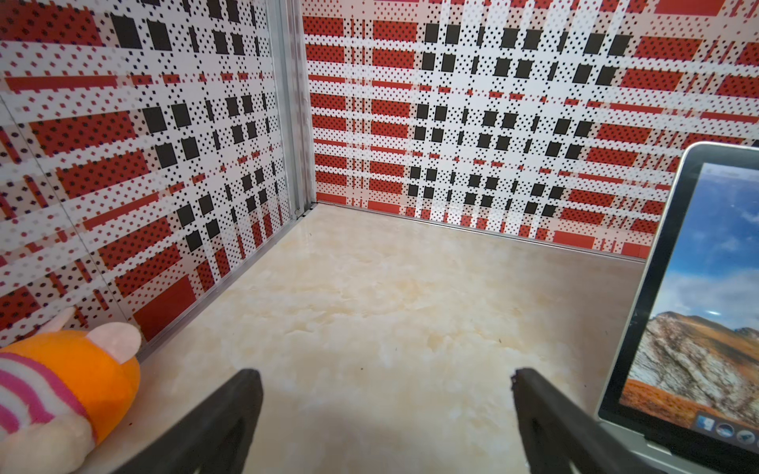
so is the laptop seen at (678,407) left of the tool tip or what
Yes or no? No
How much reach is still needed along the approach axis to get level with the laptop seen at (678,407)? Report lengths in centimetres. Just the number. 5.7
